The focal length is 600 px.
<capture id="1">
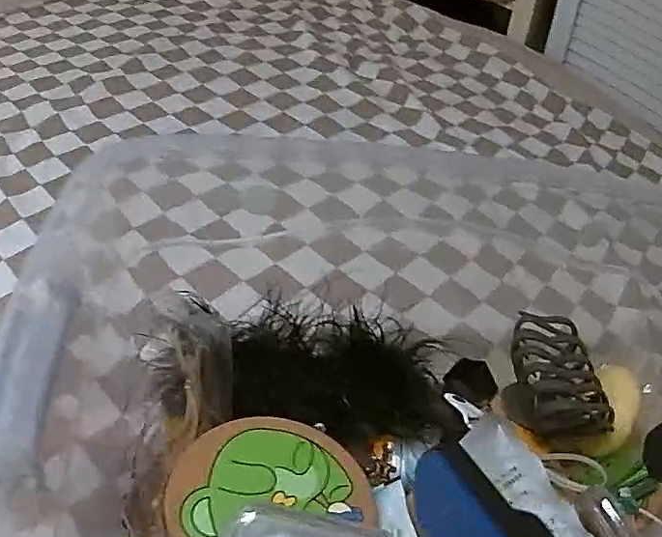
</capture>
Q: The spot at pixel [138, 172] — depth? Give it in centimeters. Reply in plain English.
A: Measured from the camera, the spot at pixel [138, 172] is 26.3 centimeters away.
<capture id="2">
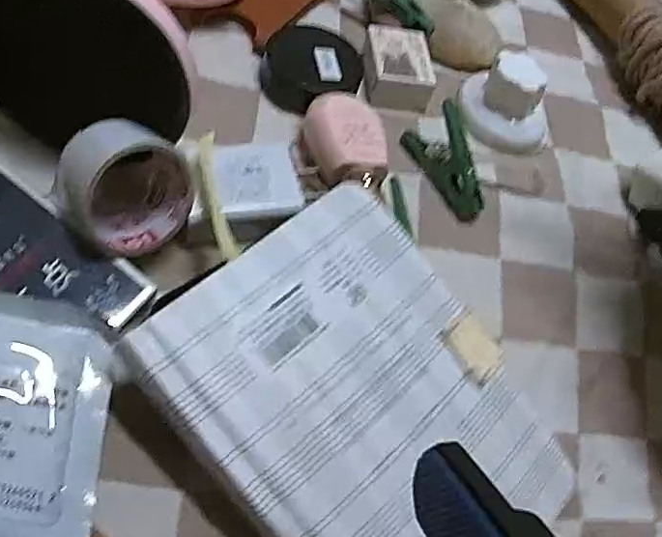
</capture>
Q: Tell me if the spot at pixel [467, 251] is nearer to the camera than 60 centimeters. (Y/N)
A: Y
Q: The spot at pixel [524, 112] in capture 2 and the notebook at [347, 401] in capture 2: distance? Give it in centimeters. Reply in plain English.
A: The straight-line distance between the spot at pixel [524, 112] in capture 2 and the notebook at [347, 401] in capture 2 is 18.0 centimeters.
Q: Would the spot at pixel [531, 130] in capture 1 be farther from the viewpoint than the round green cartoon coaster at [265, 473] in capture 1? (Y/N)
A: Y
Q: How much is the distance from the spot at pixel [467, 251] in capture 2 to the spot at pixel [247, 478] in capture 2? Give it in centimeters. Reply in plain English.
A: The vector from the spot at pixel [467, 251] in capture 2 to the spot at pixel [247, 478] in capture 2 has a length of 14.3 centimeters.
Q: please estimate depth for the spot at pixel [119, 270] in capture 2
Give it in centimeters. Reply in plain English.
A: The estimated depth of the spot at pixel [119, 270] in capture 2 from the camera is 19.8 centimeters.
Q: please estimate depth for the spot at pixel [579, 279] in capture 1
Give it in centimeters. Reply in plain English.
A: From the look of it, the spot at pixel [579, 279] in capture 1 is 36.9 centimeters from the camera.
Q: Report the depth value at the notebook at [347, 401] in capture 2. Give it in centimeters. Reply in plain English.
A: Along the camera's viewing axis, the notebook at [347, 401] in capture 2 is 17.9 centimeters out.
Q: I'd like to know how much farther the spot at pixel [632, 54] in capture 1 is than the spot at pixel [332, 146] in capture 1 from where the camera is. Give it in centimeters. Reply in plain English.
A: The additional distance from the camera to the spot at pixel [632, 54] in capture 1, beyond the spot at pixel [332, 146] in capture 1, is 59.4 centimeters.
